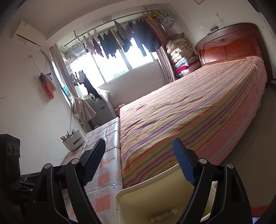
Calculate the distance from the point at <189, 60> to the point at <143, 143>. (Unit: meters)
2.38
How much distance separates the camera from the point at <189, 60> in meters?
2.03
The point at <89, 71> — depth in meters?
2.53
Tell me the depth offset from the point at <86, 91> to the point at <164, 51>. (Unit: meters)
0.40
Work out how far the point at <143, 143> is from the camera's viewpoint. (Unit: meters)
0.42
Estimate the true distance between the point at <111, 28> and the point at <164, 51>. (Unit: meters)
1.50
The point at <89, 71> from the point at <86, 91>, distance in meters?
0.85
The point at <111, 28> is how far from the camera in meters?
1.86
